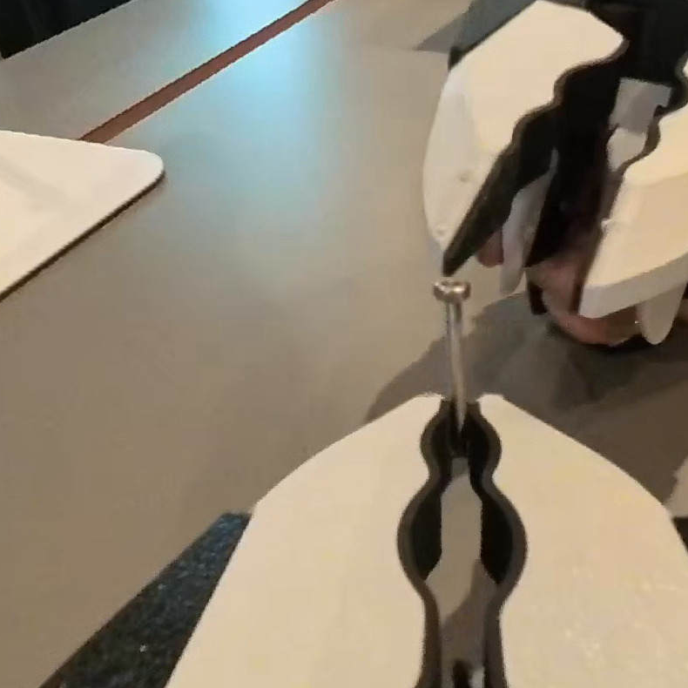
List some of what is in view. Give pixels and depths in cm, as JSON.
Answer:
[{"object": "grey table", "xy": [77, 475], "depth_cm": 24.3}]

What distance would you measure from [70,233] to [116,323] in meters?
0.08

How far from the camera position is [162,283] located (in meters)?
0.33

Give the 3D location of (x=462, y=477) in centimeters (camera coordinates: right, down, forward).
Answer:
(3.8, 4.3, 21.2)

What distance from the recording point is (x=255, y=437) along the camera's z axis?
243 millimetres

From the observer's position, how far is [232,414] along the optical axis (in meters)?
0.26

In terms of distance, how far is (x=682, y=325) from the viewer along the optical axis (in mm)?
251

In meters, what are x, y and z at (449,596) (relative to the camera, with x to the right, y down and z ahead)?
(0.029, 0.070, 0.181)

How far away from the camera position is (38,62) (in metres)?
0.59

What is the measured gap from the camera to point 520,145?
13.3cm

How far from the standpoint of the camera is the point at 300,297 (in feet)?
1.00

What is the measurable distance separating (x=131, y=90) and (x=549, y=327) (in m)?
0.37

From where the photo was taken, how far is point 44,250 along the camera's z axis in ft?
1.18
